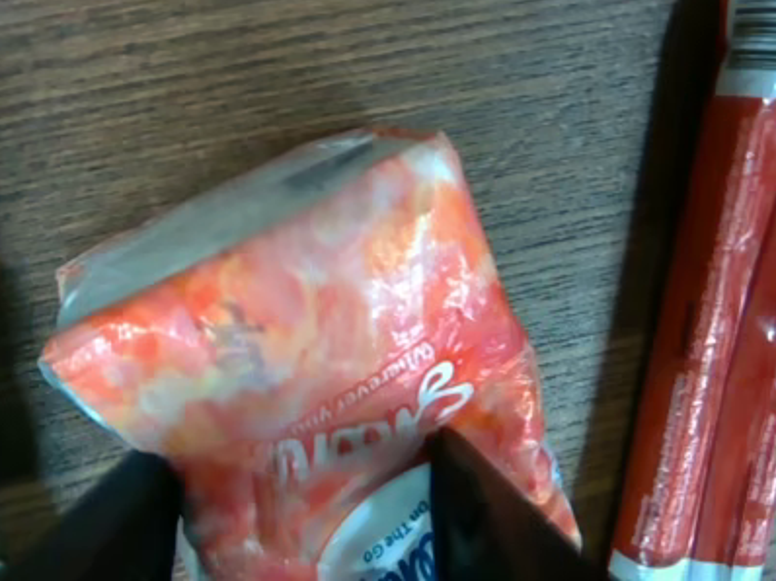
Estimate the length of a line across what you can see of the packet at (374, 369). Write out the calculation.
Real size ≈ 4.8 cm
Edge pixels: (161, 453), (512, 316)
Size in pixels = √((512 − 161)² + (453 − 316)²) = 377 px
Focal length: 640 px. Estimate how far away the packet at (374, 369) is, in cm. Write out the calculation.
Distance = focal length × real size ÷ size in pixels = 640 × 4.8 ÷ 377 = 8.1 cm
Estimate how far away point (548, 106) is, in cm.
10.1
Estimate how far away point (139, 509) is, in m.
0.070
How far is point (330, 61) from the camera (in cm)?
9.3
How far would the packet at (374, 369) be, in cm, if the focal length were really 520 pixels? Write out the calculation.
Distance = focal length × real size ÷ size in pixels = 520 × 4.8 ÷ 377 = 6.6 cm
